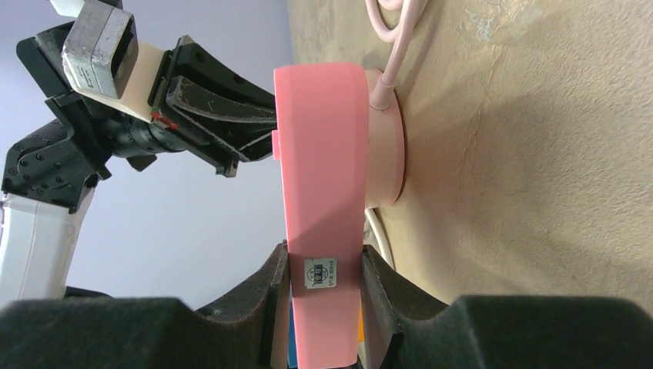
farther item, the point at (251, 128) vs the point at (597, 202) - the point at (251, 128)
depth to the point at (578, 184) - 9 centimetres
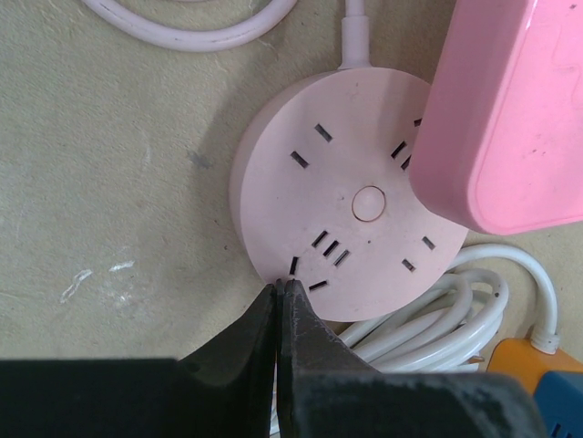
depth to the point at (255, 232) - 14 centimetres
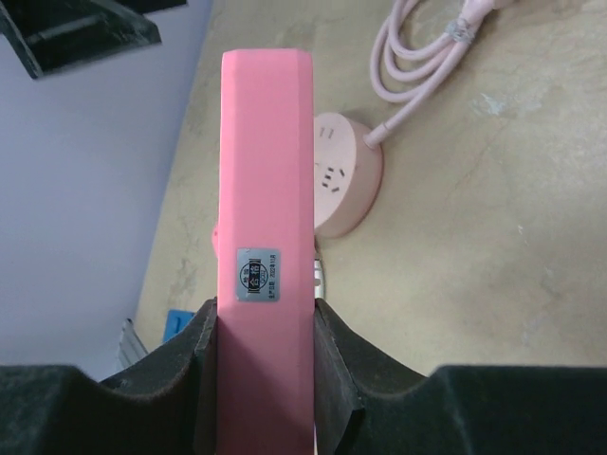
depth to the point at (429, 60) - 30 centimetres
